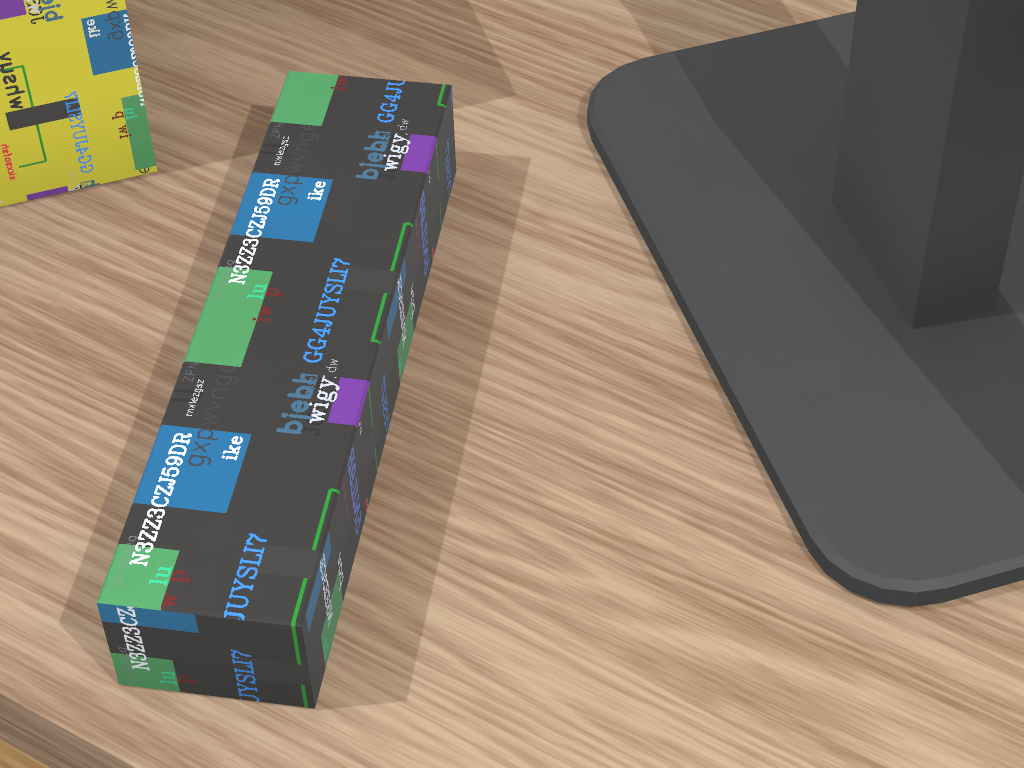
### Find the depth of the box at 284,398. Measure in cm.
The box at 284,398 has a depth from the camera of 53.2 cm.

### Could you estimate how far the surface at 93,402 is from the camera, in cm?
From the lens, the surface at 93,402 is about 58.0 cm away.

### What is the depth value of the surface at 261,484, in cm?
In this image, the depth of the surface at 261,484 is roughly 51.3 cm.

### So which is further, the surface at 256,693 or the surface at 855,147?
Ranking the surface at 256,693 and the surface at 855,147 by depth, the farther comes out as the surface at 855,147.

### Is the surface at 883,336 out past 100 cm from the camera? Return a boolean.
false

### how far between the box at 284,398 and the surface at 93,402
Measure in cm.
The vector from the box at 284,398 to the surface at 93,402 has a length of 7.5 cm.

### Along the viewing direction, how far away is the surface at 277,322, in cm?
Along the camera's viewing axis, the surface at 277,322 is 55.0 cm out.

